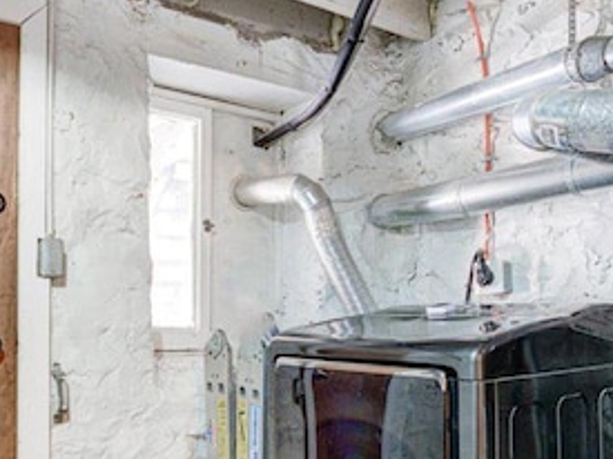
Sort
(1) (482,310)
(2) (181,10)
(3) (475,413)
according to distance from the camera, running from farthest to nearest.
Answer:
(2) (181,10) > (1) (482,310) > (3) (475,413)

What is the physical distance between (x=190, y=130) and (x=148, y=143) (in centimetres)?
44

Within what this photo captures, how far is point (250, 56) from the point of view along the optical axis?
89.4 inches

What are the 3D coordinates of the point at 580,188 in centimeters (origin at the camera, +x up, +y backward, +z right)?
(9, -169, 68)

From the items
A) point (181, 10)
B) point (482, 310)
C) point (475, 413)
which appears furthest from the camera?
point (181, 10)

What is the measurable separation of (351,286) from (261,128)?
33.6 inches

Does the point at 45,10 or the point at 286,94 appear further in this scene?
the point at 286,94

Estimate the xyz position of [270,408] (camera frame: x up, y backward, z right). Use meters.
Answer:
(-0.48, -1.65, -0.10)

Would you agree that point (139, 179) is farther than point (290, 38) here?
No

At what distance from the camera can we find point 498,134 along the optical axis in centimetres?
214

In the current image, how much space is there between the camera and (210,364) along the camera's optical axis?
199cm

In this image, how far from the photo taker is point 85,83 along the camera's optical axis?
6.23 ft

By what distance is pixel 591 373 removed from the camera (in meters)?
1.39

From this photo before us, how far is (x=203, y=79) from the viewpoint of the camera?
225cm

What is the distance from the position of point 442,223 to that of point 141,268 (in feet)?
3.40

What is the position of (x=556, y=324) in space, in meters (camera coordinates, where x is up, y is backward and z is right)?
(-0.20, -1.33, 0.50)

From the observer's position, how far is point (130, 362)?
1.87 m

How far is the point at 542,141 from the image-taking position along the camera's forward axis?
1.13m

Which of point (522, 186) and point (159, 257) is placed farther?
point (159, 257)

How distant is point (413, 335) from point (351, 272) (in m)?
0.66

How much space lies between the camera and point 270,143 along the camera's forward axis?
2.54 metres

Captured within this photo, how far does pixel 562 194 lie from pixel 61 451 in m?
1.53

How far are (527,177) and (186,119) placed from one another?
3.99 ft
